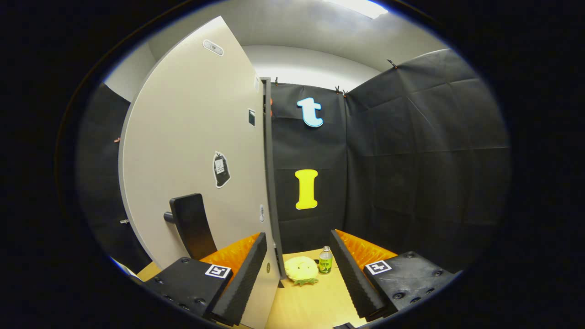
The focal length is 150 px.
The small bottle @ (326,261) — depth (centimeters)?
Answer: 53.7 cm
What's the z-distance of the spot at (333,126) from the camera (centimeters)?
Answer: 108.0 cm
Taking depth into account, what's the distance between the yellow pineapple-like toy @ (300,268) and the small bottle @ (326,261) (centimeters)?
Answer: 11.7 cm
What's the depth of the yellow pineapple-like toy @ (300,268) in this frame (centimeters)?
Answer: 51.1 cm
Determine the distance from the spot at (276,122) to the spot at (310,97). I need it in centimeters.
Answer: 37.7 cm
